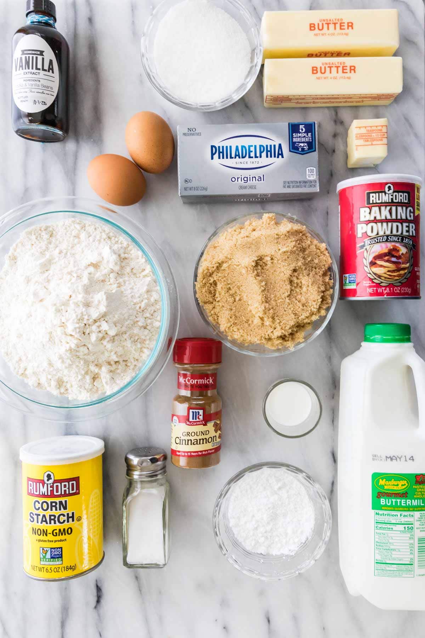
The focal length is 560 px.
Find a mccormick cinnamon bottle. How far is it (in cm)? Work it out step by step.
Location: (196, 404)
Edge pixels: (194, 467), (198, 338)
Size in the image = √((198 - 194)² + (467 - 338)²) = 129 px
Actual size ≈ 10.9 cm
Depth = focal length × actual size / size in the image = 560 × 10.9 / 129 = 47.3 cm
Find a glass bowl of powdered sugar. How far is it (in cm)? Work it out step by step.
Location: (271, 520)
Edge pixels: (215, 504), (329, 537)
Size in the image = √((329 - 215)² + (537 - 504)²) = 119 px
Actual size ≈ 10.3 cm
Depth = focal length × actual size / size in the image = 560 × 10.3 / 119 = 48.5 cm
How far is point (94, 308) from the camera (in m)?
0.42
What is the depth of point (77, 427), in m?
0.52
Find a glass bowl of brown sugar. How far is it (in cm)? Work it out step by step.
Location: (266, 284)
Edge pixels: (197, 262), (336, 304)
Size in the image = √((336 - 197)² + (304 - 262)²) = 145 px
Actual size ≈ 11.9 cm
Depth = focal length × actual size / size in the image = 560 × 11.9 / 145 = 46.0 cm
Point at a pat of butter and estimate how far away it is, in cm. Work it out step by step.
Location: (331, 81)
Edge pixels: (262, 83), (401, 79)
Size in the image = √((401 - 262)² + (83 - 79)²) = 139 px
Actual size ≈ 12.1 cm
Depth = focal length × actual size / size in the image = 560 × 12.1 / 139 = 48.7 cm
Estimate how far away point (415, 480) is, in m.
0.46
